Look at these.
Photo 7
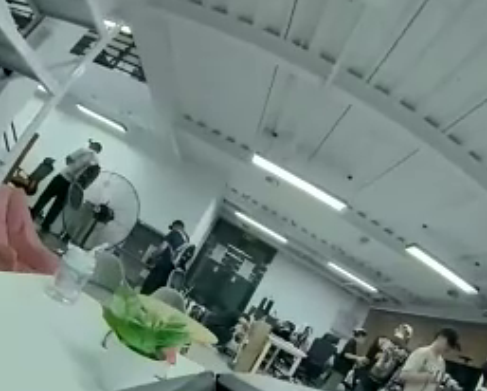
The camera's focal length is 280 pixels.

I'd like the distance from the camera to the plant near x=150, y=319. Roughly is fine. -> Approximately 44 centimeters
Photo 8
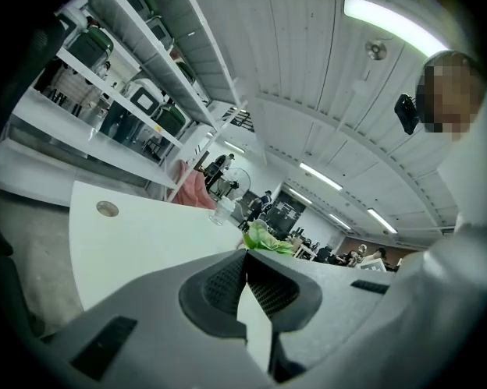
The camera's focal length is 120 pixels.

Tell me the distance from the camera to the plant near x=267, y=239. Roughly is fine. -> Approximately 34 centimeters
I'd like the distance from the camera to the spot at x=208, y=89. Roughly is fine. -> Approximately 122 centimeters
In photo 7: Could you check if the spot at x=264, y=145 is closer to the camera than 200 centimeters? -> No
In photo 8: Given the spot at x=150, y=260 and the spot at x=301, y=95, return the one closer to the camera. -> The spot at x=150, y=260
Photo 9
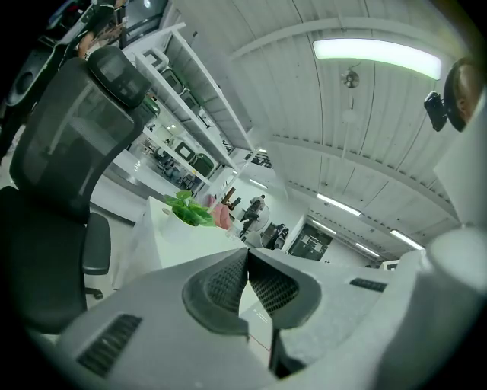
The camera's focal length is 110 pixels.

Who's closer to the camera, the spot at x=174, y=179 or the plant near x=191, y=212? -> The plant near x=191, y=212
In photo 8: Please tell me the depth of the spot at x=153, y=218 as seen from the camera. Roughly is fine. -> Approximately 30 centimeters
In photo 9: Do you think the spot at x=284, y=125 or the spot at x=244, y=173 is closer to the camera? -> The spot at x=284, y=125
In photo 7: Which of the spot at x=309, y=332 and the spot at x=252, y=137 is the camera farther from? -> The spot at x=309, y=332
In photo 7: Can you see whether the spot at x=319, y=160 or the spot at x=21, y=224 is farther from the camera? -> The spot at x=319, y=160
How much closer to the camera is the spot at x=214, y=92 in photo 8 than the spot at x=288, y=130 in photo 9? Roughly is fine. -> 96 centimeters
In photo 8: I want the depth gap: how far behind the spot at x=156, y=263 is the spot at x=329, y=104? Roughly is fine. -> Approximately 113 centimeters
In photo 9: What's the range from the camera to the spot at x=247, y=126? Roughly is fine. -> Approximately 244 centimeters
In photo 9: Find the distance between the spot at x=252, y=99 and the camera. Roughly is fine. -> Approximately 191 centimeters
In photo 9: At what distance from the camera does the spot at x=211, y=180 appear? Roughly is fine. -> Approximately 203 centimeters
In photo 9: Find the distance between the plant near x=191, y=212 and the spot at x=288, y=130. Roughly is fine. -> Approximately 258 centimeters
